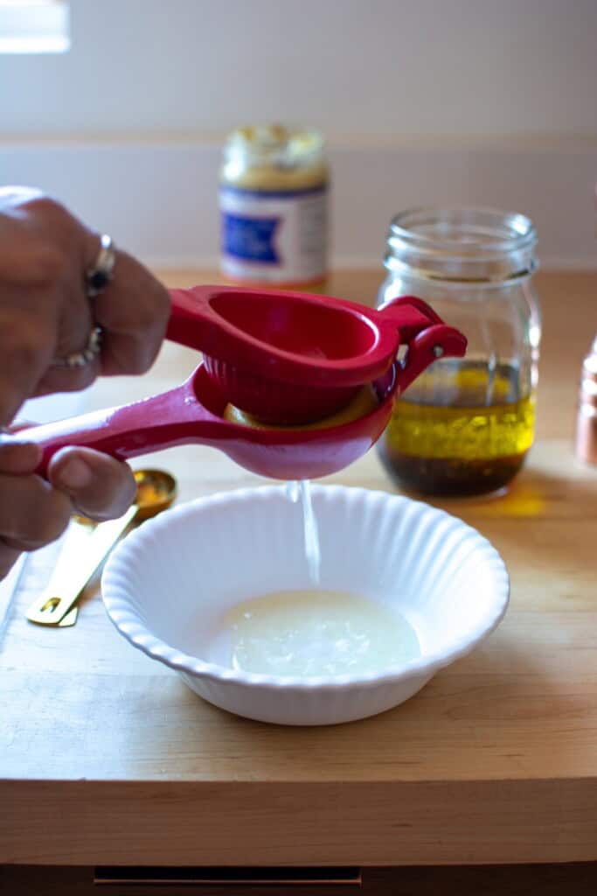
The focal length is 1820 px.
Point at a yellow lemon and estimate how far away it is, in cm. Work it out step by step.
Location: (328, 423)
Endpoints: (225, 419), (376, 407)
Span in the image = sqrt((376 - 225)**2 + (419 - 407)**2) = 151 px
Actual span ~ 5.6 cm
Distance = focal length * actual span / span in the image = 1820 * 5.6 / 151 = 67.5 cm
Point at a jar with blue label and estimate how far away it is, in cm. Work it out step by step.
Location: (274, 207)
Endpoints: (271, 124), (276, 284)
Span in the image = sqrt((276 - 271)**2 + (284 - 124)**2) = 160 px
Actual span ~ 8.8 cm
Distance = focal length * actual span / span in the image = 1820 * 8.8 / 160 = 100.1 cm
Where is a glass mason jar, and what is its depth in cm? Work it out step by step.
Location: (494, 367)
Endpoints: (461, 493), (470, 211)
Span in the image = sqrt((470 - 461)**2 + (493 - 211)**2) = 282 px
Actual span ~ 12.7 cm
Distance = focal length * actual span / span in the image = 1820 * 12.7 / 282 = 82.0 cm
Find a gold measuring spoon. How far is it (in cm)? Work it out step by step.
Location: (96, 549)
Endpoints: (31, 620), (163, 472)
Span in the image = sqrt((163 - 31)**2 + (620 - 472)**2) = 198 px
Actual span ~ 8.4 cm
Distance = focal length * actual span / span in the image = 1820 * 8.4 / 198 = 77.2 cm
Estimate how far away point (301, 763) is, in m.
0.648
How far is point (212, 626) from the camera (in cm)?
72.1
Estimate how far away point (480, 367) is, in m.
0.828
